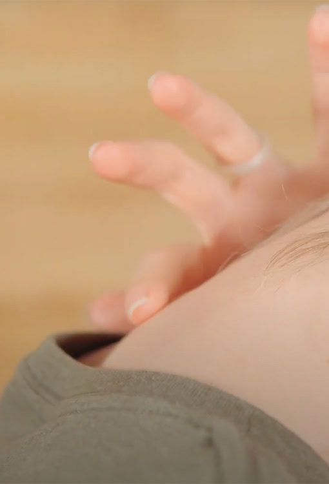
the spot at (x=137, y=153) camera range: 323 millimeters
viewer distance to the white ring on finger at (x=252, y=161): 346 millimeters
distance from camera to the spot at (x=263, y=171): 347 millimeters
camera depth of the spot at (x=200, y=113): 332 millimeters
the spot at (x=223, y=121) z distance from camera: 338 millimeters
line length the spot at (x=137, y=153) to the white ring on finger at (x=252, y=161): 51 millimeters
